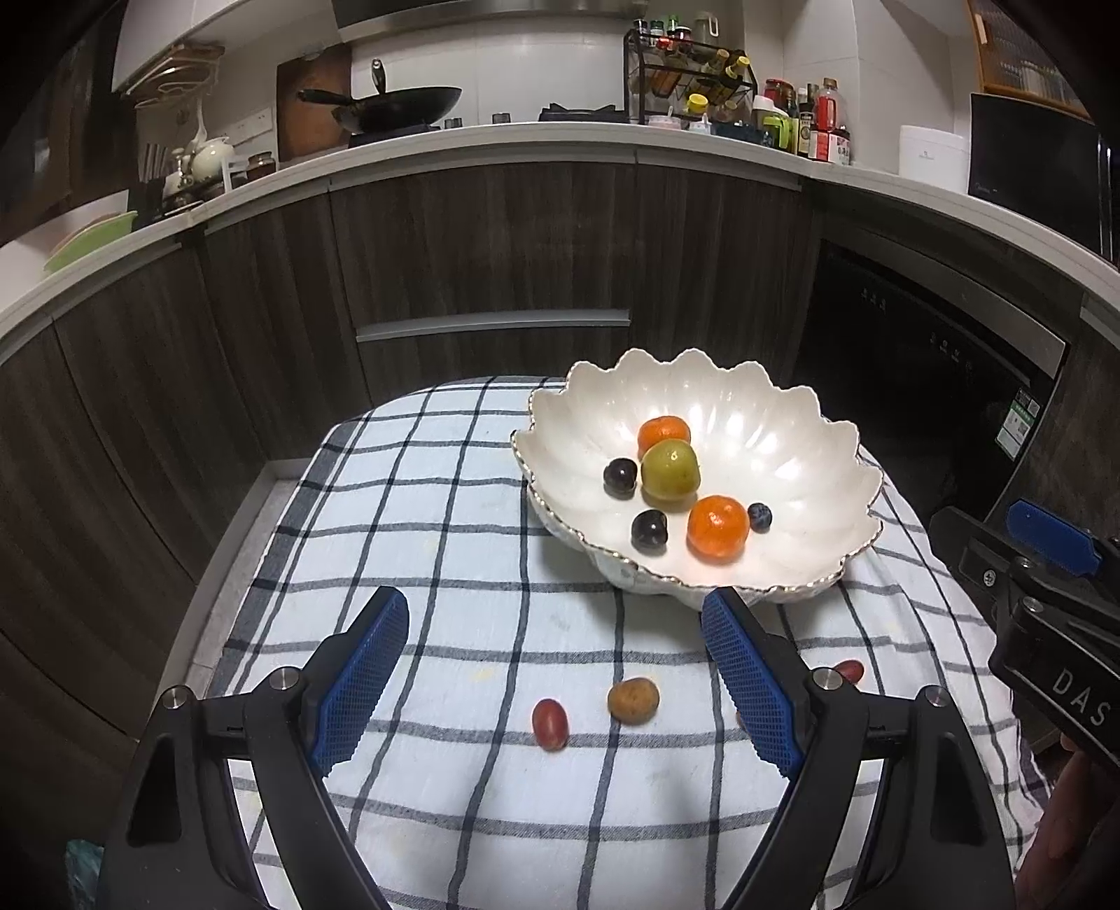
<question>Looking at the picture, what's the actual width of the green fruit located at (670, 472), in inches?</question>
<answer>1.7 inches.</answer>
<question>hey which is further back, the green fruit located at (670, 472) or the white scalloped bowl located at (764, 444)</question>
<answer>The white scalloped bowl.</answer>
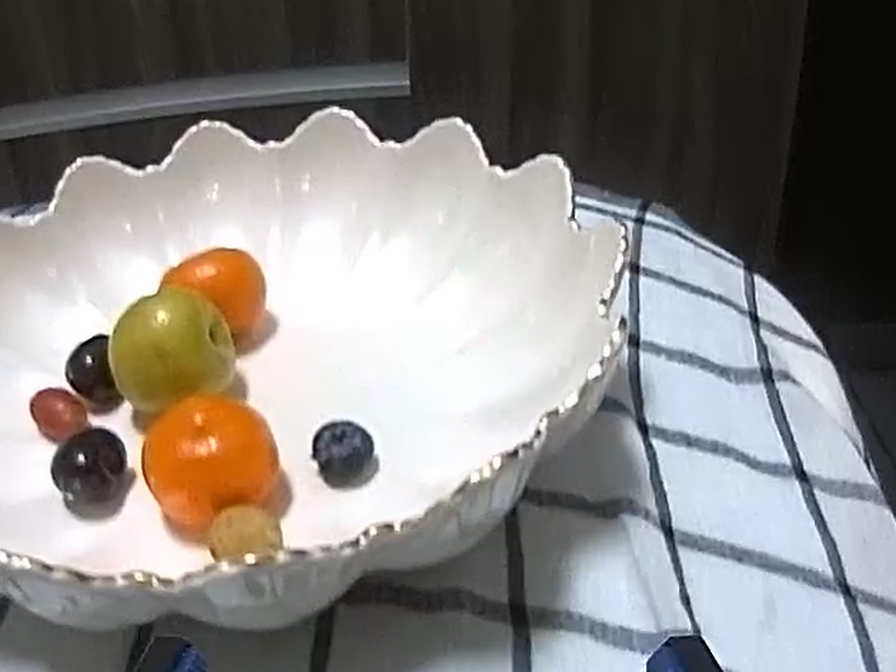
<question>Looking at the picture, what's the actual width of the orange located at (211, 457), in inches?</question>
<answer>1.7 inches.</answer>
